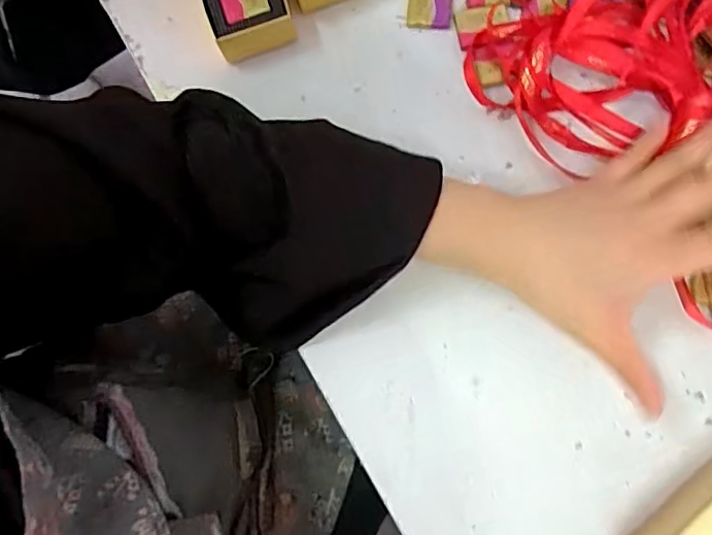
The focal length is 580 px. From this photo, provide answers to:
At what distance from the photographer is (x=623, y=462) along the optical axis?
33.6cm

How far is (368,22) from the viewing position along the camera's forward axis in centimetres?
41.7

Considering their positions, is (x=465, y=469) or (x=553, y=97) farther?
(x=553, y=97)

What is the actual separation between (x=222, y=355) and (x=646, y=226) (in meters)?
0.371

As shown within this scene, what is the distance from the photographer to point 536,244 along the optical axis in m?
0.312

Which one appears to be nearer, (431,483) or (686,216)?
(686,216)

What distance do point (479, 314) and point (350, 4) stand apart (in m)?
0.250

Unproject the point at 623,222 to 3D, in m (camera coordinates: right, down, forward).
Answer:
(0.145, -0.025, 0.303)

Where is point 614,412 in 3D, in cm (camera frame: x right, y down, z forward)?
(15.1, 8.3, 34.3)

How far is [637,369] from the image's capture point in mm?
302

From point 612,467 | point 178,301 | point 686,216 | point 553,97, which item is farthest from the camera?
point 178,301

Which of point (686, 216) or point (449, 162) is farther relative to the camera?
point (449, 162)

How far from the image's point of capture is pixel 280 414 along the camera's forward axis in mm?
472

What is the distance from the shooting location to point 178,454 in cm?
42.2

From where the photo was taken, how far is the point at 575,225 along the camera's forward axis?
30.7 cm

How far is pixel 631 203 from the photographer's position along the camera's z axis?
1.020ft

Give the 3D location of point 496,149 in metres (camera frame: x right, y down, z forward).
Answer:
(0.096, -0.081, 0.383)

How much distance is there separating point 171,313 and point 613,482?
0.377 meters

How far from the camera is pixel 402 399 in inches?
14.17

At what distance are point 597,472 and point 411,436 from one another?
106 millimetres

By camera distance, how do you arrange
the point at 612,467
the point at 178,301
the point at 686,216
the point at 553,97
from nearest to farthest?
the point at 686,216 < the point at 612,467 < the point at 553,97 < the point at 178,301

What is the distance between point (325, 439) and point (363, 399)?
0.121m

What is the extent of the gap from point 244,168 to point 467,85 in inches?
6.82
